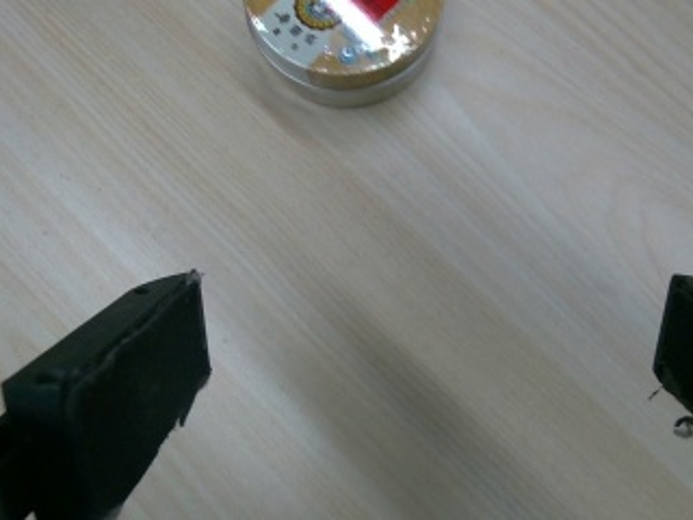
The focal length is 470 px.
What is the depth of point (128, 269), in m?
0.164
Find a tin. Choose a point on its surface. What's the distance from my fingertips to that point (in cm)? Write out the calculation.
Where the fingertips would meet: at (424, 287), depth ≈ 11.2 cm
Tin: at (343, 40), depth ≈ 15.6 cm
Ahead = object depth − fingertip depth = 15.6 − 11.2 = 4.4 cm
Right of the fingertips ≈ -2.3 cm
Down from the fingertips ≈ -8.0 cm
Distance = √(ahead² + right² + down²) = √(4.4² + (-2.3)² + (-8.0)²) = 9.4 cm
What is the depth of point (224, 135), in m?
0.173
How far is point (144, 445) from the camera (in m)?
0.070
